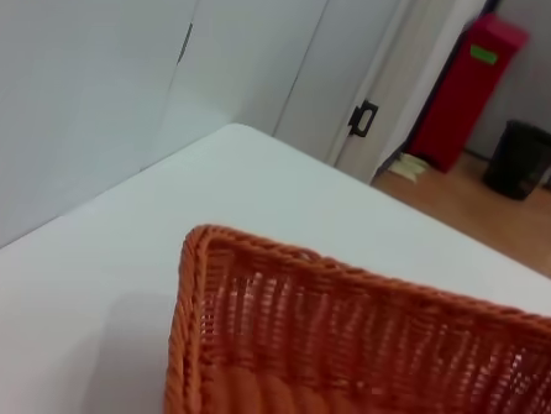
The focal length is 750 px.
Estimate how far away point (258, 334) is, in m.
0.491
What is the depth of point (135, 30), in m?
0.568
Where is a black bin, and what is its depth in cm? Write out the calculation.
Pixel: (524, 157)
Edges: (507, 197), (538, 128)
Apparent size = √((538 - 507)² + (197 - 128)²) = 76 px
True size ≈ 33.1 cm
Distance = focal length × true size / apparent size = 750 × 33.1 / 76 = 326.6 cm
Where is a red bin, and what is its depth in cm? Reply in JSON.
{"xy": [471, 88], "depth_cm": 325.4}
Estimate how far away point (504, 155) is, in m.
3.371
